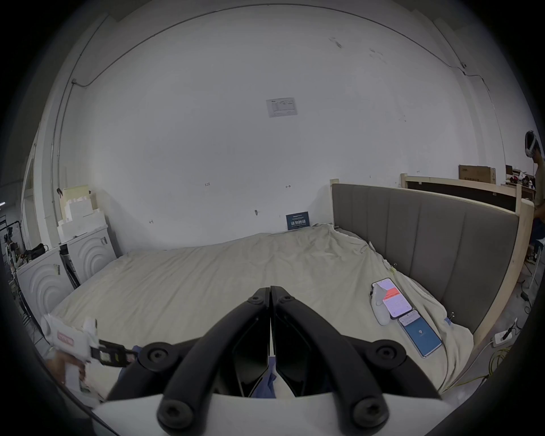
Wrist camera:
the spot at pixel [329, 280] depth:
21.7 inches
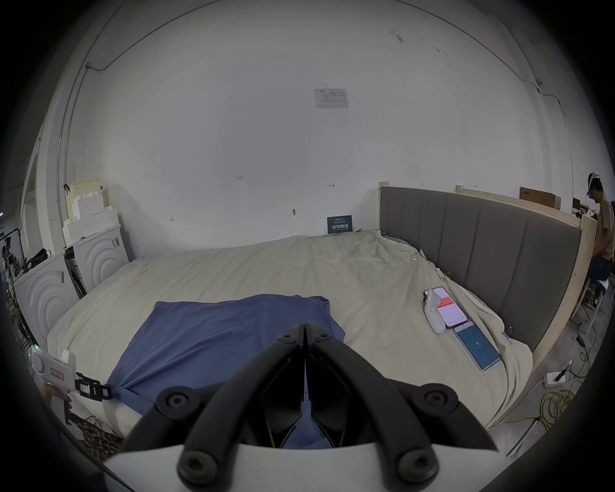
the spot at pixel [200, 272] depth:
32.2 inches
